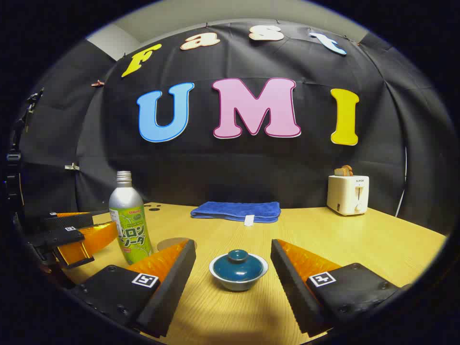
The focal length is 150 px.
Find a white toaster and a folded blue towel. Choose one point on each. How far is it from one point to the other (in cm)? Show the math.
White toaster: pixel (348, 194), depth ≈ 44.4 cm
Folded blue towel: pixel (236, 211), depth ≈ 62.5 cm
Gap in the image plane ≈ 41.4 cm
Depth gap = 62.5 − 44.4 = 18.1 cm
Total distance = √(gap in the image plane² + depth gap²) = √(41.4² + 18.1²) = 45.2 cm
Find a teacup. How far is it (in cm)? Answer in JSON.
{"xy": [238, 270], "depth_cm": 15.5}
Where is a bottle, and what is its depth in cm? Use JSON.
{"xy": [130, 220], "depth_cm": 17.5}
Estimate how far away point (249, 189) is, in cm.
70.4
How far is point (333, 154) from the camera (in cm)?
59.4
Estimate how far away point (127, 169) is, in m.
0.717
